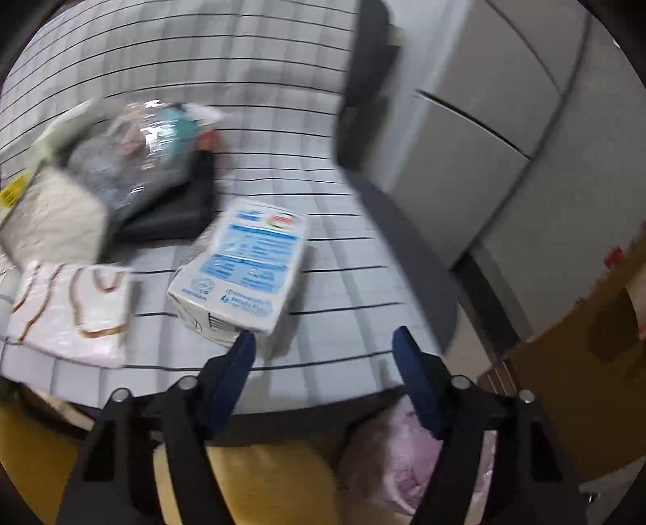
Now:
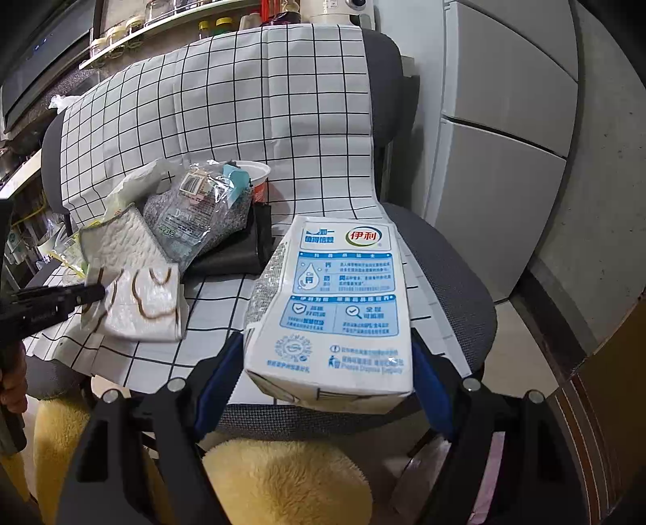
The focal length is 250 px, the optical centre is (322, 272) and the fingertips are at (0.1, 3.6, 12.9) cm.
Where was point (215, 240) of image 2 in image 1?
[147, 198]
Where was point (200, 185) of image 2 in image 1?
[132, 132]
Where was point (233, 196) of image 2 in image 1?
[174, 149]
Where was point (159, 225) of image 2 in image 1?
[83, 179]
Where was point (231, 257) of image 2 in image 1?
[168, 218]
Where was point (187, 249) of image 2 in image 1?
[114, 209]
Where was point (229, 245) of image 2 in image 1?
[165, 203]
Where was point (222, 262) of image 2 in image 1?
[156, 224]
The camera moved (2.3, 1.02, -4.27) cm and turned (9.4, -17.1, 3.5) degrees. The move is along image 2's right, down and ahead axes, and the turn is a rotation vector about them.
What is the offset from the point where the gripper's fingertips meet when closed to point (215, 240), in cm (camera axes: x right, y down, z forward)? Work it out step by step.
Same point in image 1: (147, 198)
Lens distortion: too large to triangulate
Estimated depth ≈ 23.8 cm
Right of the camera ≈ -11.0 cm
Down from the camera ≈ -3.3 cm
From the fingertips = (right, down, depth) - fingertips = (-11.0, -3.3, 23.8) - (0.1, 3.6, 12.9) = (-11.1, -6.9, 10.9) cm
If I closed now, would that point be between the fingertips? no
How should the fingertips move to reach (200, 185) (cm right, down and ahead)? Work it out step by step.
Same point in image 1: (132, 132)
Lens distortion: too large to triangulate
Estimated depth ≈ 24.4 cm
Right of the camera ≈ -13.7 cm
Down from the camera ≈ -9.7 cm
From the fingertips = (right, down, depth) - fingertips = (-13.7, -9.7, 24.4) - (0.1, 3.6, 12.9) = (-13.8, -13.3, 11.5) cm
If I closed now, would that point be between the fingertips? no
